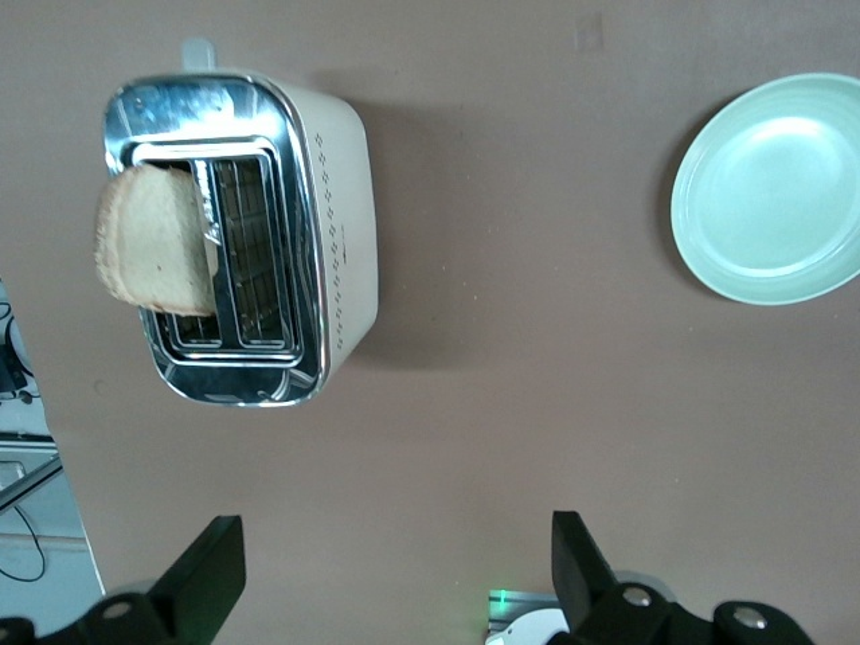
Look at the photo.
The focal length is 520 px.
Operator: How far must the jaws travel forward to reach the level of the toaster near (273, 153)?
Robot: approx. 0.203 meters
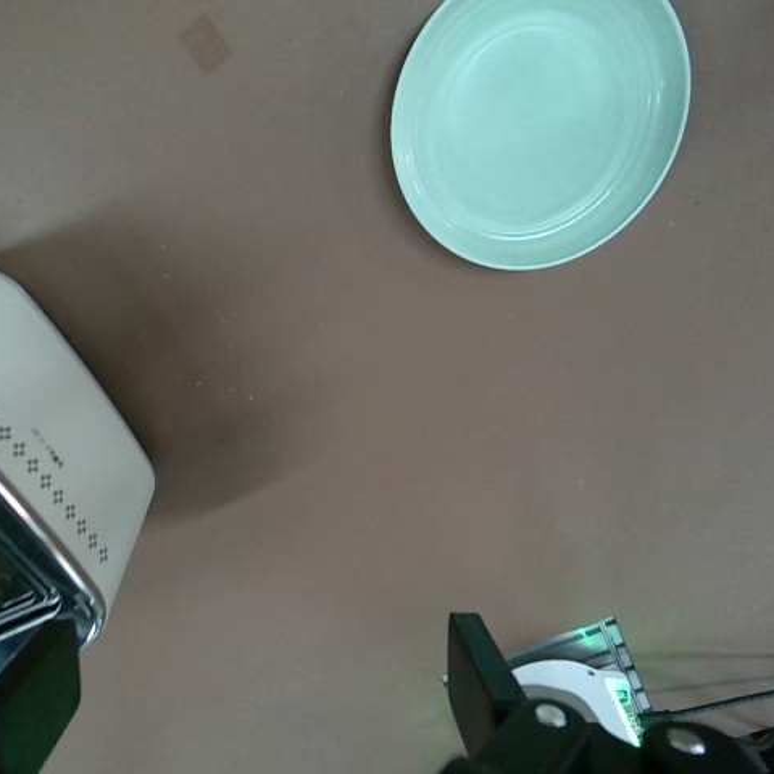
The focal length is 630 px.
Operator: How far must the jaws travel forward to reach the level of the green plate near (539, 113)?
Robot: approx. 0.292 meters
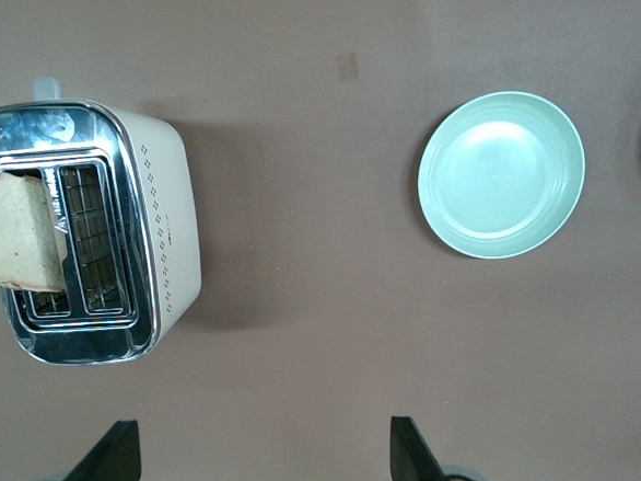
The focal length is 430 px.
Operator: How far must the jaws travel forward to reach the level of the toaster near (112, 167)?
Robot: approx. 0.218 meters
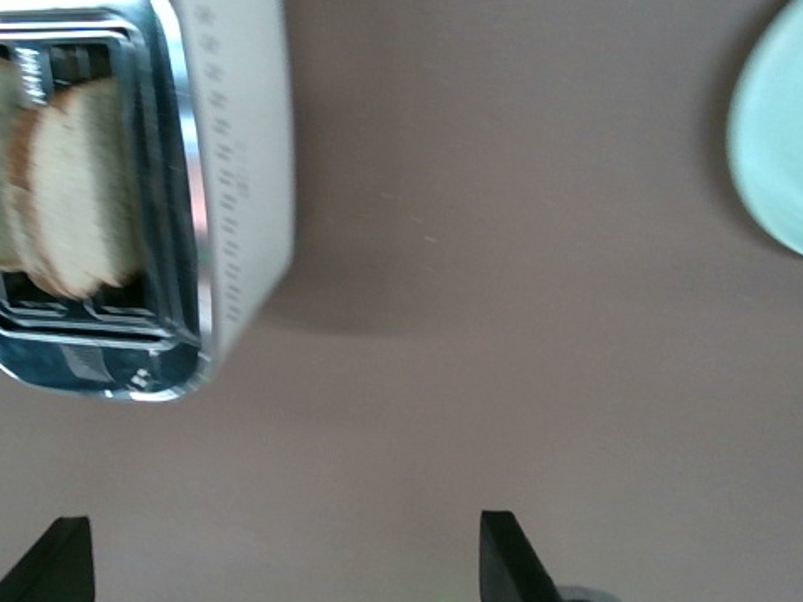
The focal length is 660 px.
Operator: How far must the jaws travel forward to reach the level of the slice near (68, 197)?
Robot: approx. 0.145 meters
